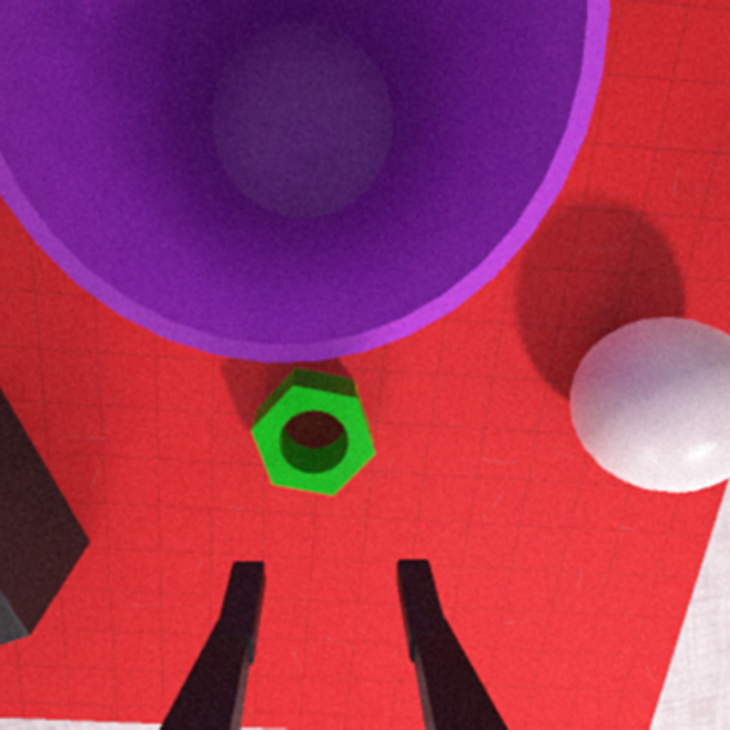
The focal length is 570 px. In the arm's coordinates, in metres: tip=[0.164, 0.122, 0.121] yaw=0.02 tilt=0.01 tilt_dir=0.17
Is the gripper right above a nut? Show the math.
Nut: at (305, 461)
Going straight down, the gripper lands at: (327, 435)
Error right in the image: about -0.008 m
Error up in the image: about -0.005 m
Image right, in the arm's axes = (cos(yaw), sin(yaw)) = (cos(0.02), sin(0.02)) = (1.000, 0.020)
Image up, in the arm's axes = (-sin(yaw), cos(yaw)) = (-0.020, 1.000)
Move = error right * image right + error up * image up = -0.008 * (1.000, 0.020) + (-0.005) * (-0.020, 1.000) = (-0.008, -0.005) m
Target = tip + move = (0.164, 0.122) + (-0.008, -0.005) = (0.156, 0.117) m
Distance to move = sqrt((-0.008)^2 + (-0.005)^2) = 0.009 m
Lined up (within 0.02 m)? 0.009 < 0.02, so yes
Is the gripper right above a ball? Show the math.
Ball: at (670, 403)
Going straight down, the gripper lands at: (327, 435)
Error right in the image: about 0.099 m
Error up in the image: about 0.032 m
Image right, in the arm's axes = (cos(yaw), sin(yaw)) = (cos(0.02), sin(0.02)) = (1.000, 0.020)
Image up, in the arm's axes = (-sin(yaw), cos(yaw)) = (-0.020, 1.000)
Move = error right * image right + error up * image up = 0.099 * (1.000, 0.020) + 0.032 * (-0.020, 1.000) = (0.098, 0.034) m
Target = tip + move = (0.164, 0.122) + (0.098, 0.034) = (0.262, 0.156) m
Distance to move = sqrt(0.098^2 + 0.034^2) = 0.104 m
Lined up (within 0.02 m)? 0.104 >= 0.02, so no
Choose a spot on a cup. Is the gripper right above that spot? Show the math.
Cup: at (278, 153)
Going straight down, the gripper lands at: (327, 435)
Error right in the image: about -0.014 m
Error up in the image: about 0.102 m
Image right, in the arm's axes = (cos(yaw), sin(yaw)) = (cos(0.02), sin(0.02)) = (1.000, 0.020)
Image up, in the arm's axes = (-sin(yaw), cos(yaw)) = (-0.020, 1.000)
Move = error right * image right + error up * image up = -0.014 * (1.000, 0.020) + 0.102 * (-0.020, 1.000) = (-0.016, 0.102) m
Target = tip + move = (0.164, 0.122) + (-0.016, 0.102) = (0.148, 0.224) m
Distance to move = sqrt((-0.016)^2 + 0.102^2) = 0.103 m
Lined up (within 0.02 m)? 0.103 >= 0.02, so no
